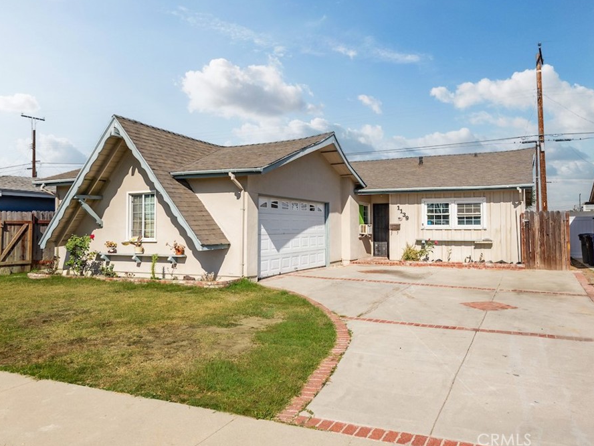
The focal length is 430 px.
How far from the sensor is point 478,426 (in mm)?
3961

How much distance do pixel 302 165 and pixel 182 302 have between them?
23.3 ft

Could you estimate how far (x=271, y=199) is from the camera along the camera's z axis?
44.8ft

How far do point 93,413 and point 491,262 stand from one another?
1628 cm

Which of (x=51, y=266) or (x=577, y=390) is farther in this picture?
(x=51, y=266)

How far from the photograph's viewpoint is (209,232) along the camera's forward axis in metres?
12.2

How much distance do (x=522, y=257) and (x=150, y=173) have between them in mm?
13588

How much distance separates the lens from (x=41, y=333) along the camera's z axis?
717 cm

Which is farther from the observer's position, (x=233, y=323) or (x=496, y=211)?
(x=496, y=211)

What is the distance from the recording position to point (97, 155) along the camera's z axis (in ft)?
42.4

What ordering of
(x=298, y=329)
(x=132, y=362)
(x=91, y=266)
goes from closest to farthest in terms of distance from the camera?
(x=132, y=362)
(x=298, y=329)
(x=91, y=266)

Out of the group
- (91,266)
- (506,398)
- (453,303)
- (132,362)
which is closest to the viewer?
(506,398)

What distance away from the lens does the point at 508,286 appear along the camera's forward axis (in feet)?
38.7

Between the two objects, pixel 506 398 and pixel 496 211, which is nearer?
pixel 506 398

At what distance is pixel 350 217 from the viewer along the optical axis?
18.2m

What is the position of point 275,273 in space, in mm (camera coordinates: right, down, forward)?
(-687, 1600, 13779)

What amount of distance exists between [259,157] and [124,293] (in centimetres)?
540

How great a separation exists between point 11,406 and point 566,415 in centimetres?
555

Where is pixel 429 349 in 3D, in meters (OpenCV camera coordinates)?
(1.91, 1.82, 6.21)

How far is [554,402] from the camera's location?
4.45 meters

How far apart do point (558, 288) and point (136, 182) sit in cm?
1237

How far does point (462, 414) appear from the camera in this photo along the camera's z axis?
421 cm

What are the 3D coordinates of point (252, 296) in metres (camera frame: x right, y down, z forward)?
(-1.06, 1.76, 10.36)
